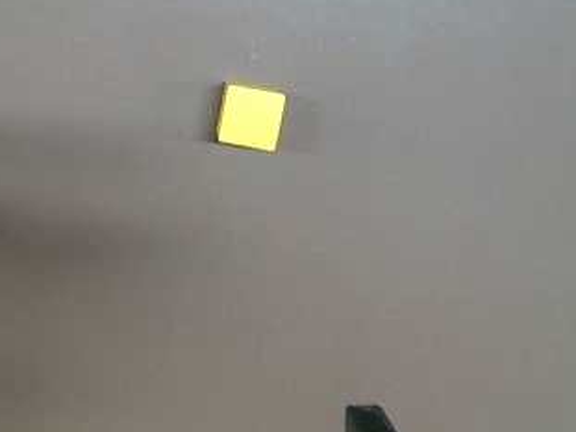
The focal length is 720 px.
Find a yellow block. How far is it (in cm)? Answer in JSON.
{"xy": [249, 114], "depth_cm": 61.6}
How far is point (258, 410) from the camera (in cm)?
71.4
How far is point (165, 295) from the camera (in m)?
0.696
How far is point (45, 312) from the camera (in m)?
0.703
